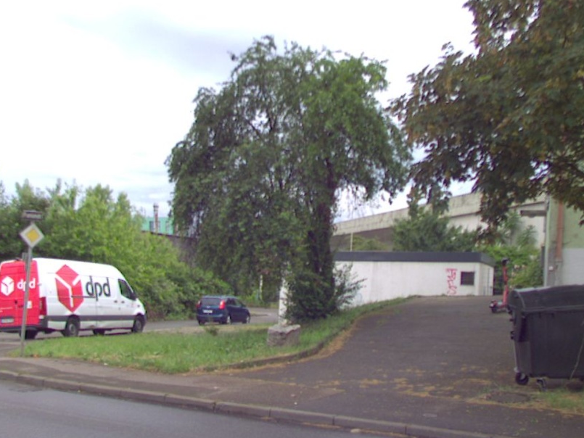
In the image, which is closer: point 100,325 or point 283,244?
point 283,244

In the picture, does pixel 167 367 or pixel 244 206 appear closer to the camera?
pixel 167 367

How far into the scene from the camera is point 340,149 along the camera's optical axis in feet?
54.1

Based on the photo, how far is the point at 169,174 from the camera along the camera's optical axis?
18.5 meters

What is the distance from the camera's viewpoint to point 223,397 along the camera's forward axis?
33.9 feet

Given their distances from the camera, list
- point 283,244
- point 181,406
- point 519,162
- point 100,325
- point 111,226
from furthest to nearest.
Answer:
point 111,226 → point 100,325 → point 283,244 → point 181,406 → point 519,162

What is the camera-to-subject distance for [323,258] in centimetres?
1883

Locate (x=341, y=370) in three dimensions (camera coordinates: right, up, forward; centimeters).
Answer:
(87, -259, 1263)

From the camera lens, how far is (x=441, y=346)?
1385 centimetres

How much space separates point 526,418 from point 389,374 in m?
3.57

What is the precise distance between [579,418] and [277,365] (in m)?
5.89

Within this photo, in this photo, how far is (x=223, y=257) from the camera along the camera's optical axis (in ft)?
55.8

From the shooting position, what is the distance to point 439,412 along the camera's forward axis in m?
9.06

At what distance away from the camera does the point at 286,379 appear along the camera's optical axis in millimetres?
11858

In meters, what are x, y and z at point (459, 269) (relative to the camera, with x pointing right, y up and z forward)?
(7.40, -2.19, 32.53)

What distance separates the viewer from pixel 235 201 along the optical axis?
16453 mm

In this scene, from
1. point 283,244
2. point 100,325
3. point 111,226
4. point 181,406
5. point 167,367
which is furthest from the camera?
point 111,226

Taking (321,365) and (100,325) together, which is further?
(100,325)

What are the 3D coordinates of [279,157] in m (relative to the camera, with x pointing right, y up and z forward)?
(-0.31, 1.37, 17.06)

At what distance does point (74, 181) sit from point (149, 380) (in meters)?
28.9

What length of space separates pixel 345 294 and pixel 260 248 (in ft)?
12.5

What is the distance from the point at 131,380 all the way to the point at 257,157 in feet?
22.3

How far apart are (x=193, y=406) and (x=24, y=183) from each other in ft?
129
